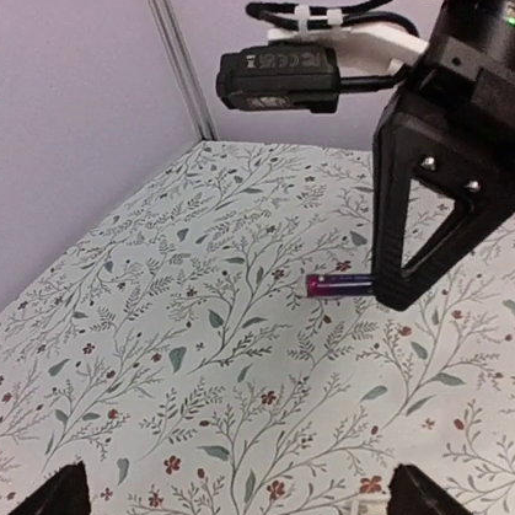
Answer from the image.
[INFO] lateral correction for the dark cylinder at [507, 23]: right
